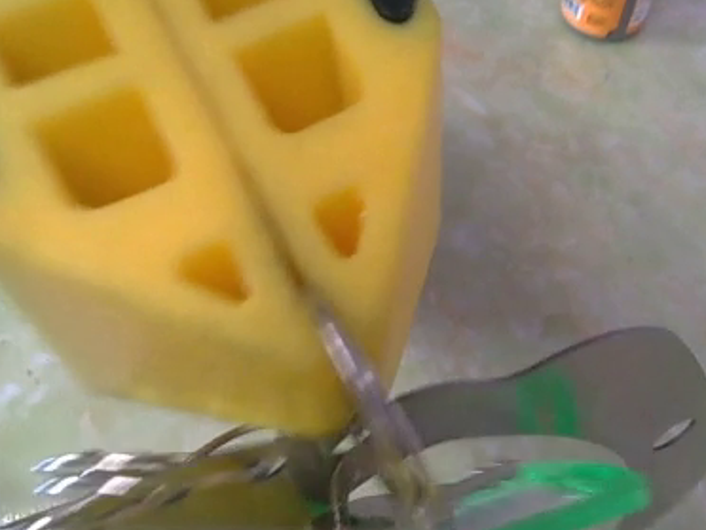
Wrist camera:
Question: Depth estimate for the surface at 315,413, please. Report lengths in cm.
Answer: Roughly 7 cm from the viewpoint.

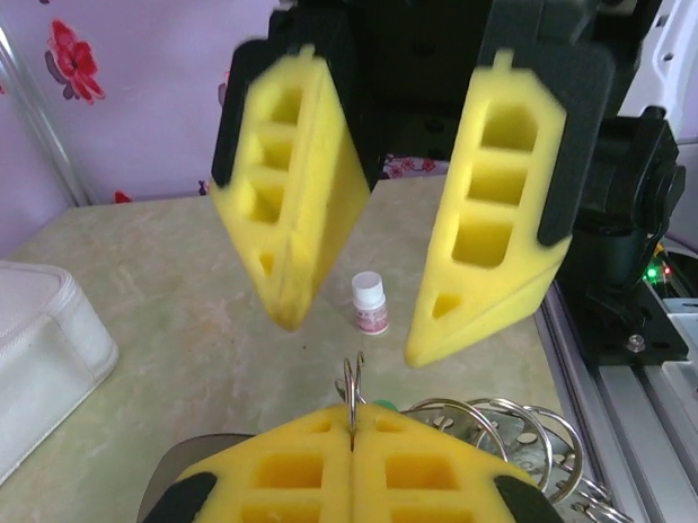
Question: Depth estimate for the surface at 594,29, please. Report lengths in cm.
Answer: Roughly 11 cm from the viewpoint.

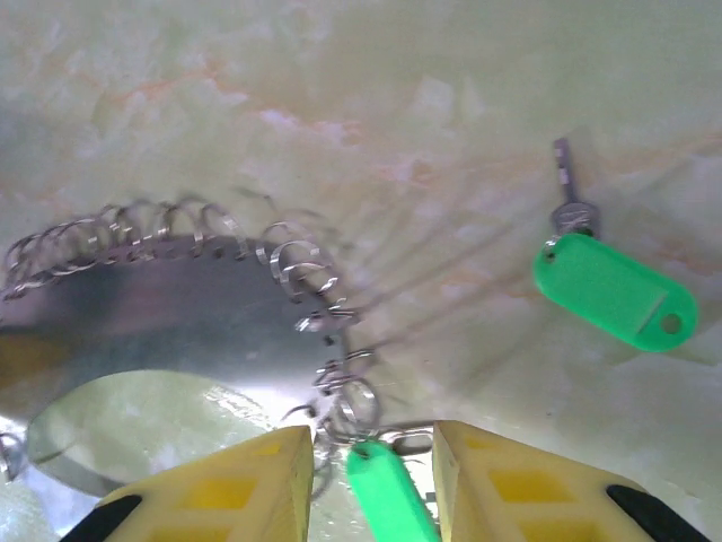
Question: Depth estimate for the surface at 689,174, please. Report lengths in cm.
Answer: Roughly 13 cm from the viewpoint.

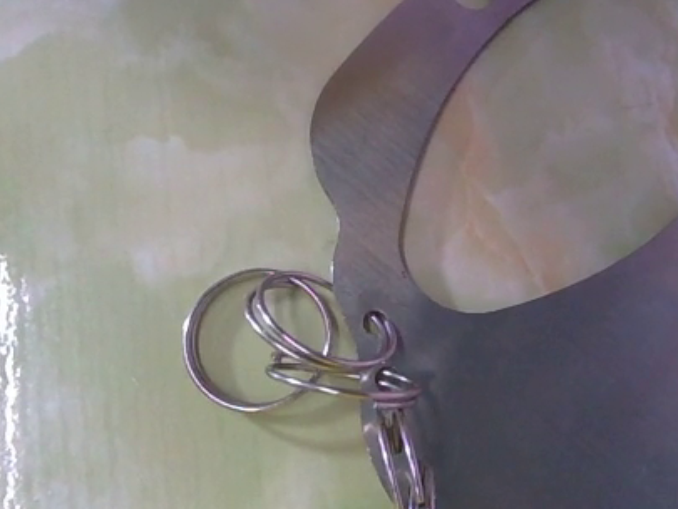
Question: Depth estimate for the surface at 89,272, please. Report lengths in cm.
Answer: Roughly 11 cm from the viewpoint.

